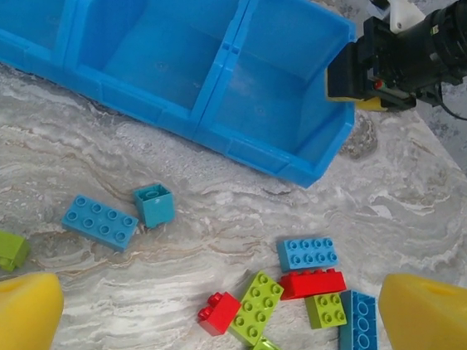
Prompt: what in-plane offset gets the end effector aligned with the green brick at [260, 299] in the wrist cam view
Give it in meters. A rough figure will do.
Response: right by 0.04, down by 0.18

Prompt: Is the yellow-green brick at [6, 250] at a distance of less than 0.5 metres from the tips of the gripper fingers?
Response: yep

Prompt: Is the light blue brick at [105, 225] beyond where the jaws end up after a 0.1 metres advance along their pointing direction?
Response: yep

